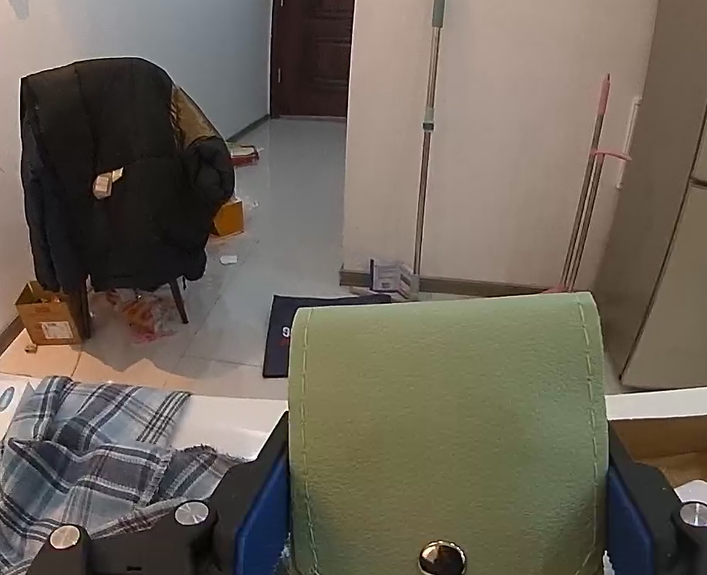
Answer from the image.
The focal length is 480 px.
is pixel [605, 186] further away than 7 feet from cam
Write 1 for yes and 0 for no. 0
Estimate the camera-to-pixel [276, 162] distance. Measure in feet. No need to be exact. 10
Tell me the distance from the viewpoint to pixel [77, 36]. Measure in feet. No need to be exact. 5
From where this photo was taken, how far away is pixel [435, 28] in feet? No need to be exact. 4
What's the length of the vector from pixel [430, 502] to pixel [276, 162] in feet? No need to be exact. 10
